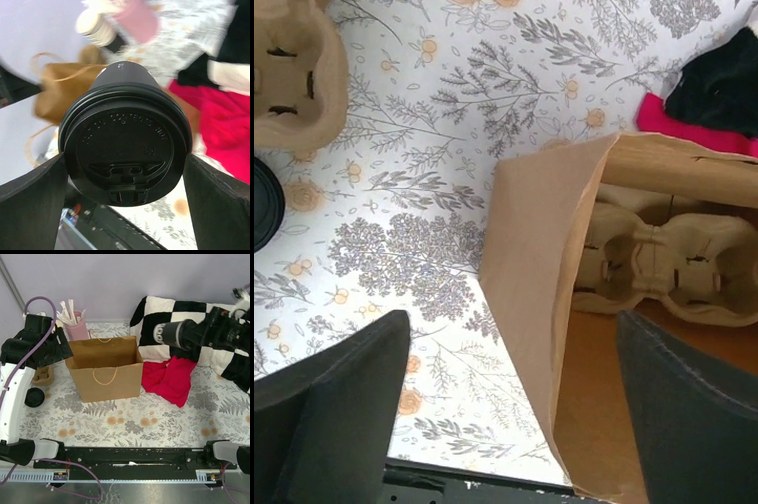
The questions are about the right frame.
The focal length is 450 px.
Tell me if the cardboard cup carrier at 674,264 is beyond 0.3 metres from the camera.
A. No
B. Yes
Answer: B. Yes
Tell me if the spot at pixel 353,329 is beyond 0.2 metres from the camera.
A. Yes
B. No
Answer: A. Yes
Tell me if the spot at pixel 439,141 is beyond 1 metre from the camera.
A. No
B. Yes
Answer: A. No
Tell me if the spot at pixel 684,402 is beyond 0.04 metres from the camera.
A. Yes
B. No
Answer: A. Yes
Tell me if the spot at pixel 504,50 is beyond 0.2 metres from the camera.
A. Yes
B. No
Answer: A. Yes
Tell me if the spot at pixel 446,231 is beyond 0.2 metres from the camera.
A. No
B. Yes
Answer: B. Yes
